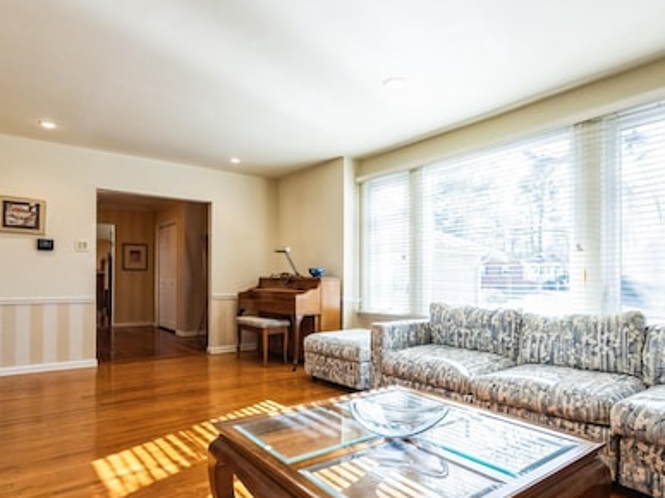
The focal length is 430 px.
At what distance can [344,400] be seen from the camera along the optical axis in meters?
1.98

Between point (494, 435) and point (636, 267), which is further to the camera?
point (636, 267)

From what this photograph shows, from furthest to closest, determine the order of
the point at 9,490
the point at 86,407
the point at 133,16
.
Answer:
the point at 86,407 → the point at 133,16 → the point at 9,490

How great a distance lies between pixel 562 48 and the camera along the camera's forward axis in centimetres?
264

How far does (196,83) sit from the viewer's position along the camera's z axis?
10.6 ft

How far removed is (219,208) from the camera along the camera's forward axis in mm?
5784

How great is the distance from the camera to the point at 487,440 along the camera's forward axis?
4.90 ft

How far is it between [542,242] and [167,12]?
2.95 metres

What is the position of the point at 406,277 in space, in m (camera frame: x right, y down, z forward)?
(0.80, 0.32, 4.51)

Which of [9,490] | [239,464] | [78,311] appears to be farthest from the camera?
[78,311]

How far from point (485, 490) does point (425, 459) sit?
0.91 feet

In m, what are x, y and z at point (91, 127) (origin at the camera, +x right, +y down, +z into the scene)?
(-2.27, -1.13, 4.25)

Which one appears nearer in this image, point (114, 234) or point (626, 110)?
point (626, 110)

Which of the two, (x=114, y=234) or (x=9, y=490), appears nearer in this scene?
(x=9, y=490)

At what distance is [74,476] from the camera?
211 centimetres

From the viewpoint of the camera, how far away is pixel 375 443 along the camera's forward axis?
151 cm

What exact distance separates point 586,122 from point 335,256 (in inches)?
114

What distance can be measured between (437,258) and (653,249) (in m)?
1.82

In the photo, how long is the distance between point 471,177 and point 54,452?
3.68 meters

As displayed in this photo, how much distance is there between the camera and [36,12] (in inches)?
96.2

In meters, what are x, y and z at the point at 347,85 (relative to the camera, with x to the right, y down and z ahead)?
(0.13, -1.19, 3.21)

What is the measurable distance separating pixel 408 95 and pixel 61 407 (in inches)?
140

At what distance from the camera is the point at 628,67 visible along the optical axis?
2.84 metres
